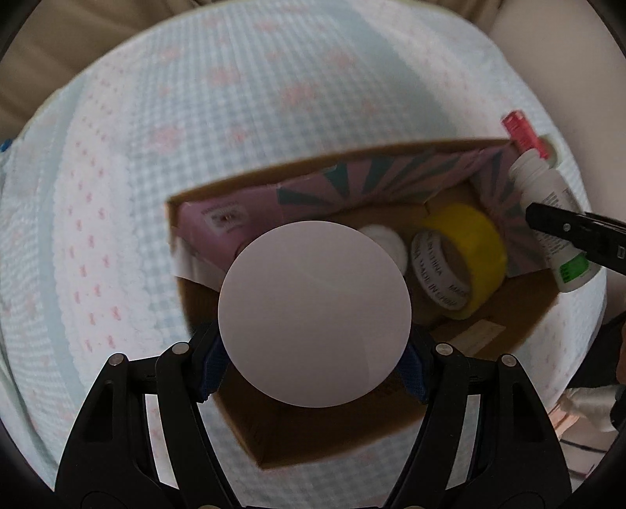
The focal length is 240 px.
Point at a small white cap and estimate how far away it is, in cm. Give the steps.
Position in the image: (385, 239)
Edge pixels: (370, 224), (408, 262)
Size in pixels = √((408 − 370)² + (262 − 224)²) = 54 px
Real size ≈ 4.2 cm
Distance = focal length × real size ÷ size in pixels = 240 × 4.2 ÷ 54 = 18.7 cm
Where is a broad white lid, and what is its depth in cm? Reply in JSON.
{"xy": [314, 314], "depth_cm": 7.0}
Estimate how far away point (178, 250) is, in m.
0.109
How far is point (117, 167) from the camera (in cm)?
20.7
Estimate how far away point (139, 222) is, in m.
0.199
